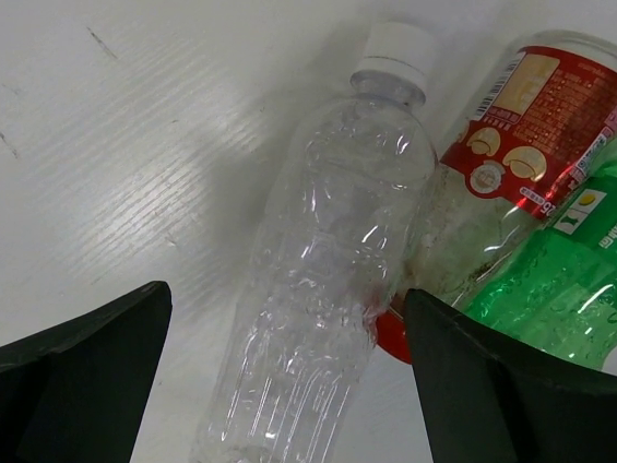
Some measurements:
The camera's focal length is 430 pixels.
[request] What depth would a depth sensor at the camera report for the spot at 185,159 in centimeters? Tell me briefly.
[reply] The camera is 20.0 cm from the spot at 185,159.
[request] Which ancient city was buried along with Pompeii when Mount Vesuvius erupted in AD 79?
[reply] Herculaneum was also buried by the eruption of Mount Vesuvius.
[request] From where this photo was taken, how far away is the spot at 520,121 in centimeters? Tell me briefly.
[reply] Maybe 16.4 cm.
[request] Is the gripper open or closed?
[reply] The gripper is open, with a wide gap between its two black fingers.
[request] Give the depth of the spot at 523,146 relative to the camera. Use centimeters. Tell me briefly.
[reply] The camera is 16.3 cm from the spot at 523,146.
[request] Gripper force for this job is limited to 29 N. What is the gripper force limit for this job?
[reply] 29 N
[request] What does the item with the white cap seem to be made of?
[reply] Clear plastic
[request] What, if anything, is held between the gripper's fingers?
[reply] Nothing is gripped yet
